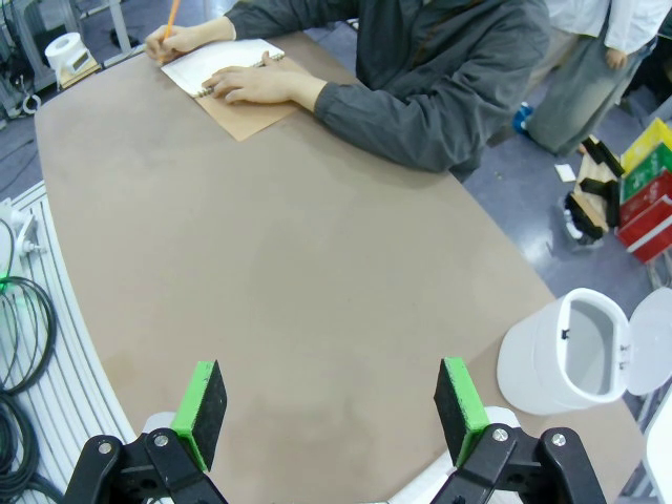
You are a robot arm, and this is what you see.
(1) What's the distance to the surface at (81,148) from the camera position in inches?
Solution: Approx. 21.1in.
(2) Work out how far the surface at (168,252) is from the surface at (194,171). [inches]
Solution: Approx. 5.4in.
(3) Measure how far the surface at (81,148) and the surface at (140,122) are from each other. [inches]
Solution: Approx. 4.6in.
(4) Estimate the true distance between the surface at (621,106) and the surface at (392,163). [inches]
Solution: Approx. 132.2in.
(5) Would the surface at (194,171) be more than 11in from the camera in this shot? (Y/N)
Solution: Y.
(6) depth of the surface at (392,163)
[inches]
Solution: Approx. 23.3in.
